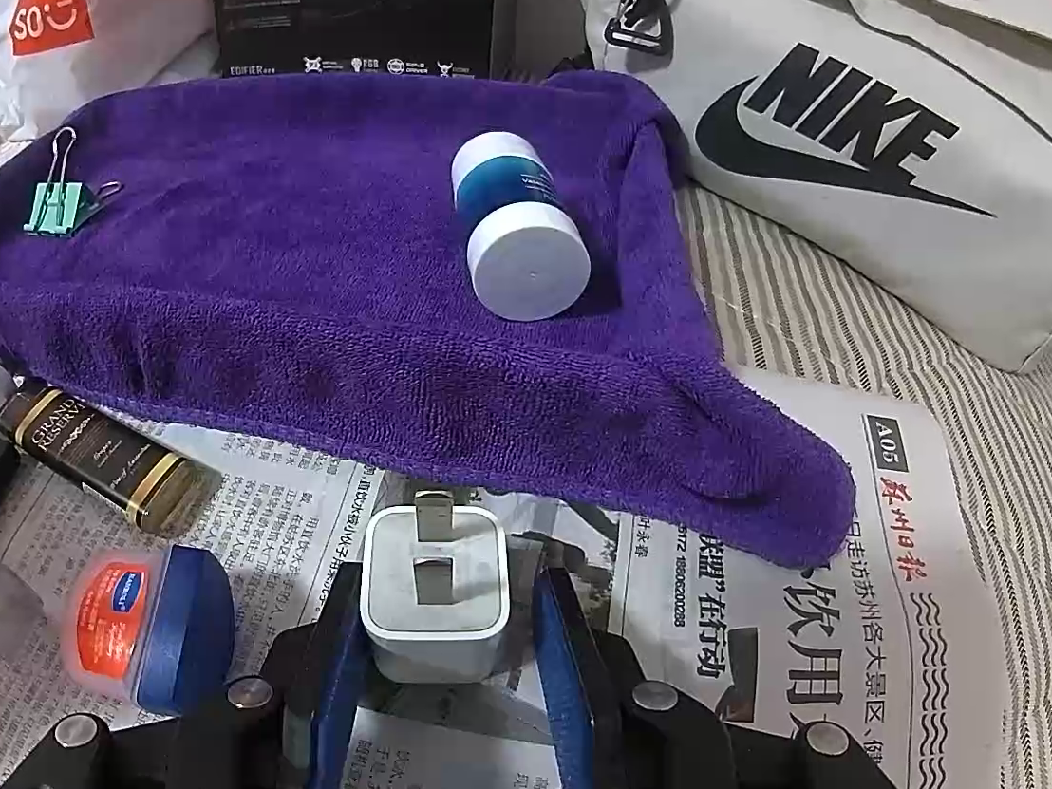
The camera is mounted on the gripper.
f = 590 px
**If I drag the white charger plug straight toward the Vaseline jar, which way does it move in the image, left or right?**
left

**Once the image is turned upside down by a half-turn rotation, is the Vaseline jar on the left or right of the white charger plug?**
right

